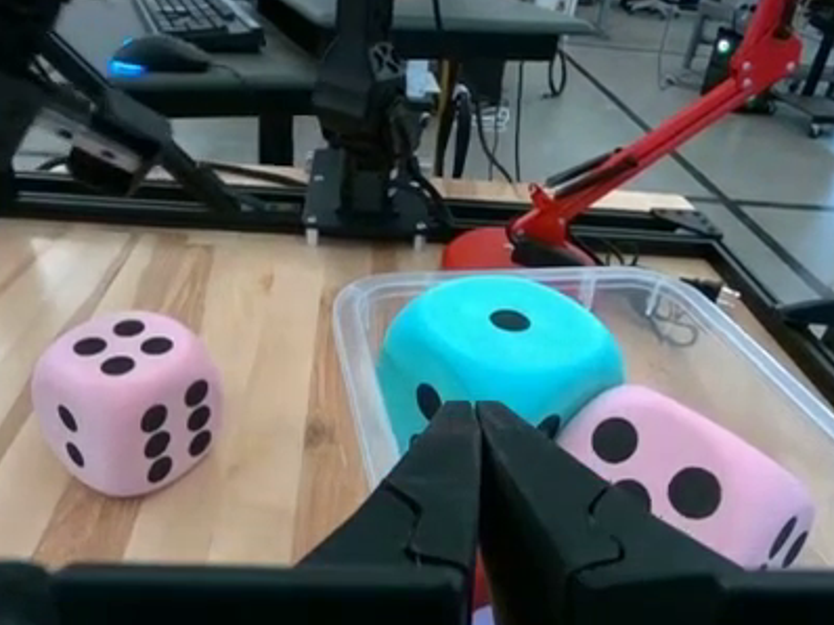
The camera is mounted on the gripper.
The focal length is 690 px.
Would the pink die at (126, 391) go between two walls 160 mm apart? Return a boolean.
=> true
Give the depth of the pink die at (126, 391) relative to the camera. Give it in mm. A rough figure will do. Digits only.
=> 353
